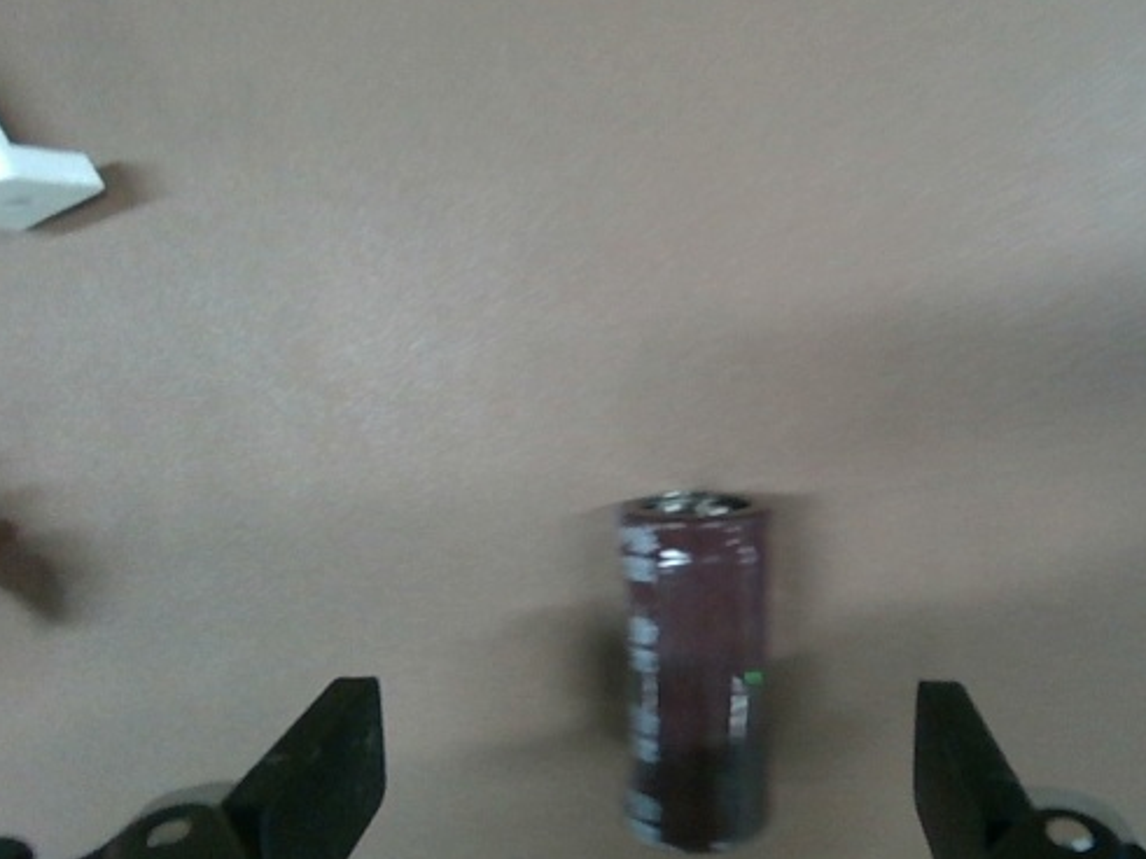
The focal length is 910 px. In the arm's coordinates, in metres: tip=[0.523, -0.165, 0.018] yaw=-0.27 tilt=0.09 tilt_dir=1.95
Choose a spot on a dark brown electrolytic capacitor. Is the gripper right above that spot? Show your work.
Dark brown electrolytic capacitor: pixel (699, 671)
Where the gripper would land: (648, 730)
Offset right in the picture ≈ 0.010 m
Offset up in the picture ≈ 0.011 m
Picture right, in the arm's axes = (cos(yaw), sin(yaw)) = (cos(-0.27), sin(-0.27)) = (0.964, -0.267)
Picture up, in the arm's axes = (-sin(yaw), cos(yaw)) = (0.267, 0.964)
Move = offset right · picture right + offset up · picture up = 0.010 · (0.964, -0.267) + 0.011 · (0.267, 0.964) = (0.013, 0.008) m
New position = tip + move = (0.523, -0.165) + (0.013, 0.008) = (0.536, -0.157) m
Distance to move = √(0.013² + 0.008²) = 0.015 m
Lined up (within 0.02 m)? 0.015 < 0.02, so yes
